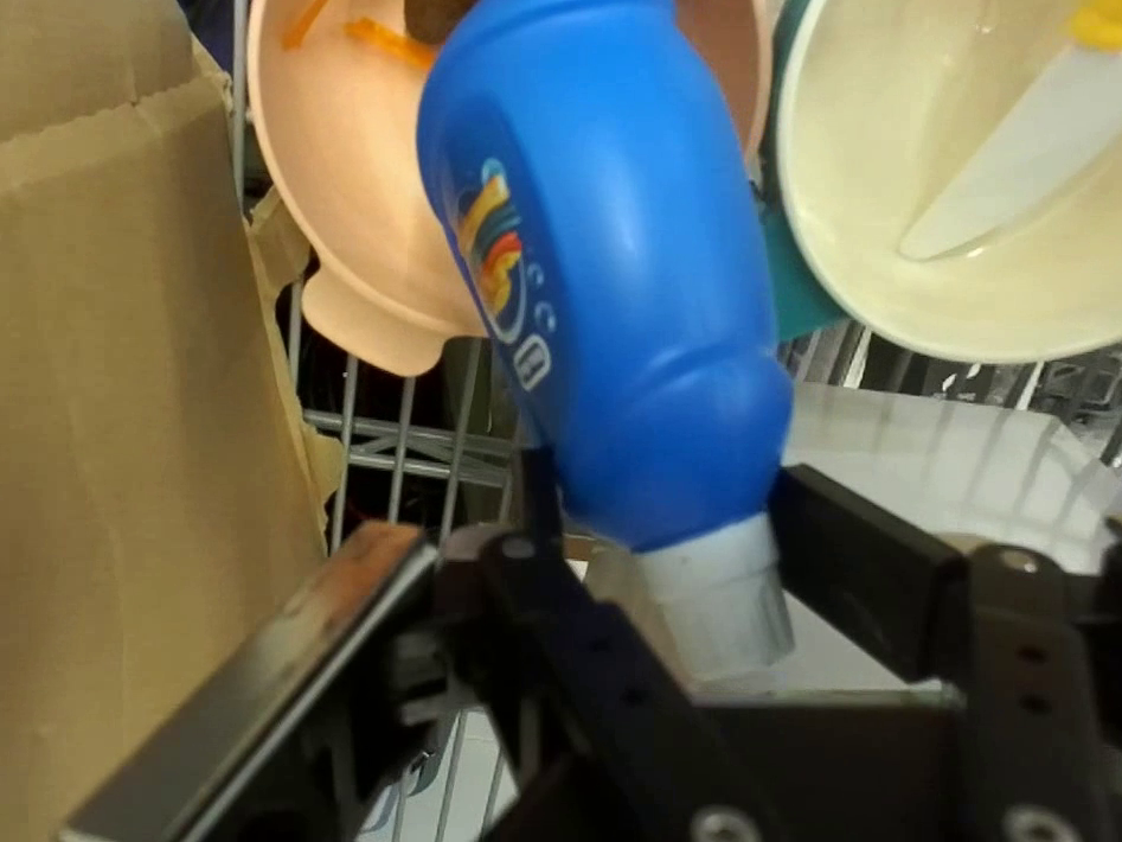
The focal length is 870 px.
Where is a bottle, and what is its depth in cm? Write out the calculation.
Position in the image: (616, 249)
Edge pixels: (508, 382), (768, 272)
Size in the image = sqrt((768 - 508)^2 + (382 - 272)^2) = 282 px
True size: about 5.1 cm
Depth = focal length * true size / size in the image = 870 * 5.1 / 282 = 15.7 cm
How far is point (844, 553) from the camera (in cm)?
15.0
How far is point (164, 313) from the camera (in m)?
0.217
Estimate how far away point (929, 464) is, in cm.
25.5
